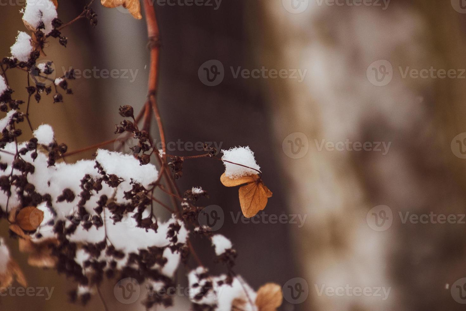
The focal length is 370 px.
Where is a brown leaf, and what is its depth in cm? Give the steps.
Position in the image: (39, 252)
Endpoints: (19, 244), (57, 259)
Span in the image = sqrt((57 - 19)**2 + (259 - 244)**2) = 41 px
True span ~ 2.0 cm
Depth = focal length * true span / span in the image = 370 * 2.0 / 41 = 18.0 cm
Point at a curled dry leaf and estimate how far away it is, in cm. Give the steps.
Position in the image: (249, 193)
Endpoints: (223, 173), (264, 208)
Span in the image = sqrt((264 - 223)**2 + (208 - 173)**2) = 54 px
True span ~ 2.1 cm
Depth = focal length * true span / span in the image = 370 * 2.1 / 54 = 14.4 cm
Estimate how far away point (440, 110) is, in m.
0.227
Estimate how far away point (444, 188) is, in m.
0.234
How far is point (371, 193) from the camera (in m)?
0.254
